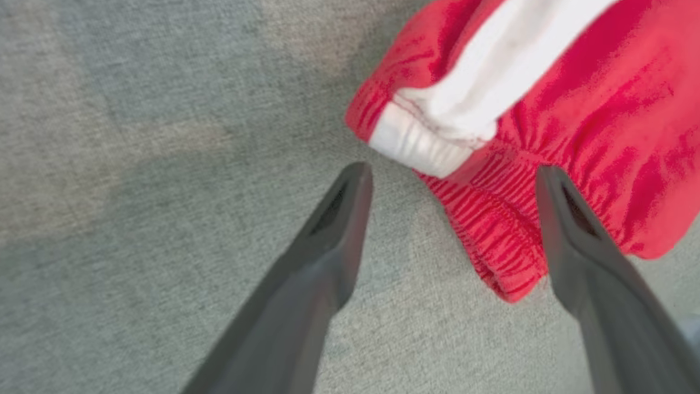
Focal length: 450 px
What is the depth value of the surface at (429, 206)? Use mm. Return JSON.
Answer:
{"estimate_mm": 165}
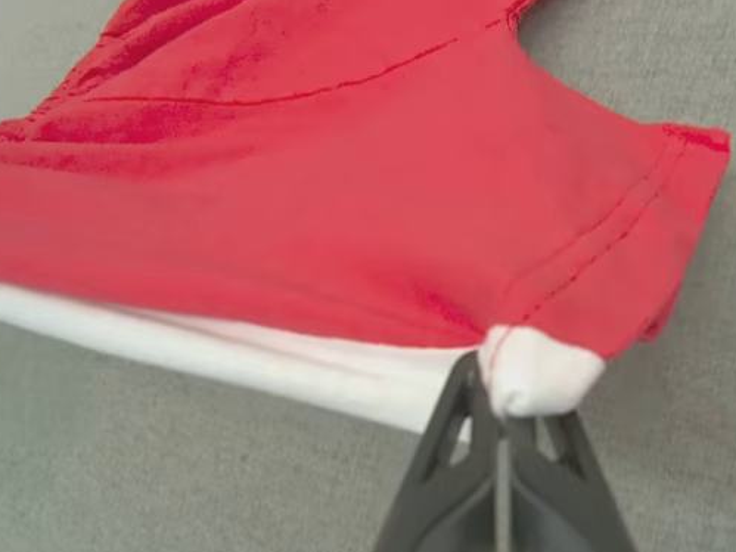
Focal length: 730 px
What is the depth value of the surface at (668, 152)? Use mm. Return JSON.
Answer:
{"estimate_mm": 220}
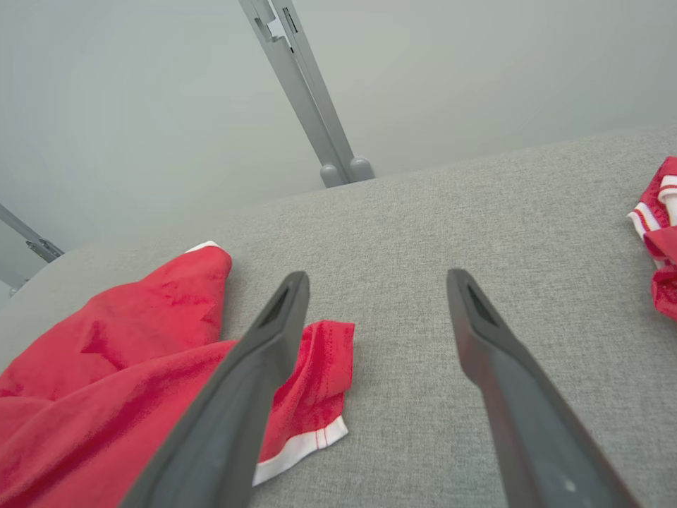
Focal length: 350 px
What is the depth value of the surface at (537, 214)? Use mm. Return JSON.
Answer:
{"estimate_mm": 240}
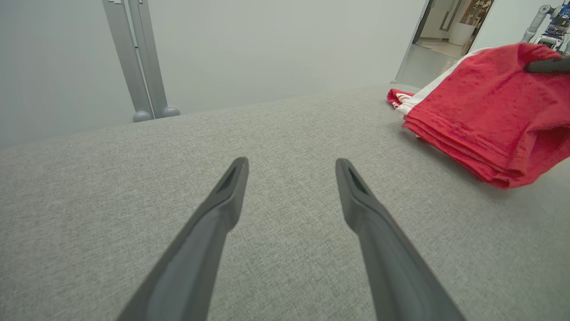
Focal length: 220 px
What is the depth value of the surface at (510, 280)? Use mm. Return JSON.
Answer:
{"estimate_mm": 153}
